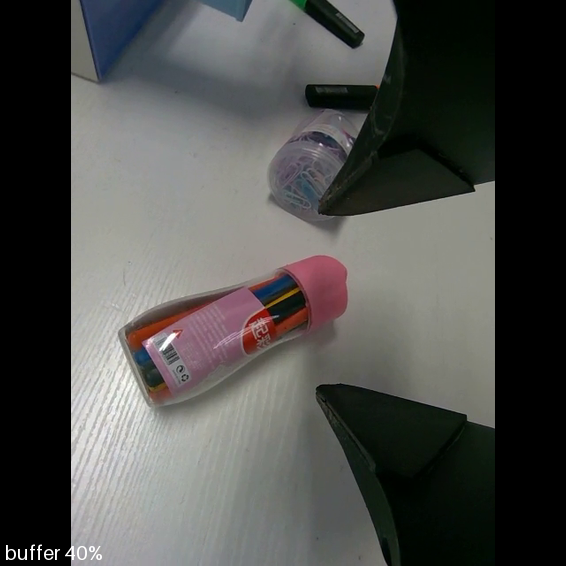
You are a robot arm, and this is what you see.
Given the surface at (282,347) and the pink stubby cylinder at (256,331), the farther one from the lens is the surface at (282,347).
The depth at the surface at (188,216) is 9.5in.
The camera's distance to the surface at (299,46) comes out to 14.4in.
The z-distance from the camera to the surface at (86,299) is 7.9in.
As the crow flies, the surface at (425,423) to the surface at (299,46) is 15.6in.
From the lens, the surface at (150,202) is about 9.4in away.
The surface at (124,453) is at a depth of 6.8in.
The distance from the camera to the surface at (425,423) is 4.3in.
